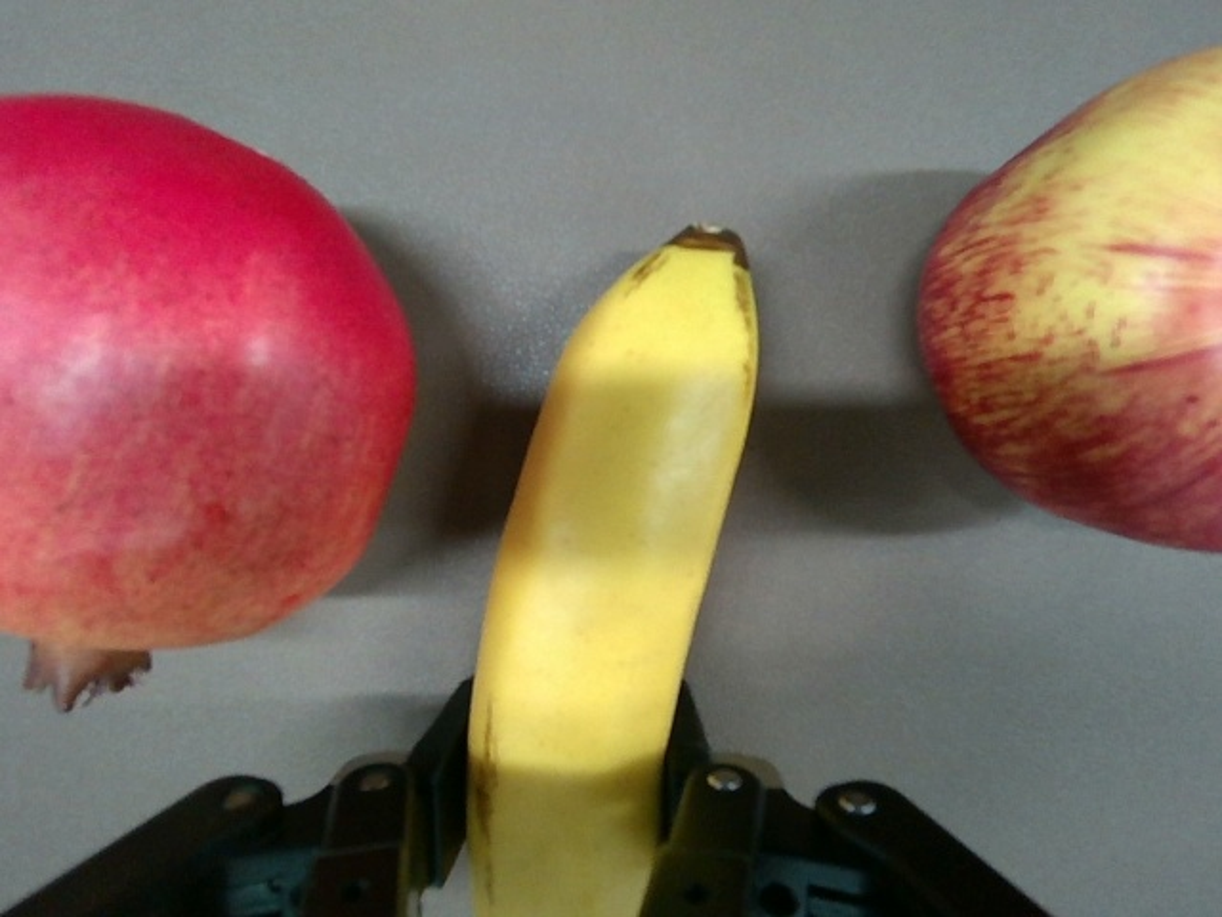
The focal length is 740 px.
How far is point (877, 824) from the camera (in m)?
0.104
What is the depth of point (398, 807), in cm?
10.8
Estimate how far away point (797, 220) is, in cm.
15.3
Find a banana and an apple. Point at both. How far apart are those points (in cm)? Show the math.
Banana: pixel (608, 543), depth ≈ 11.9 cm
Apple: pixel (1072, 295), depth ≈ 9.9 cm
Gap in the image plane ≈ 7.2 cm
Depth gap = 11.9 − 9.9 = 2.0 cm
Straight-line distance = √(gap in the image plane² + depth gap²) = √(7.2² + 2.0²) = 7.5 cm
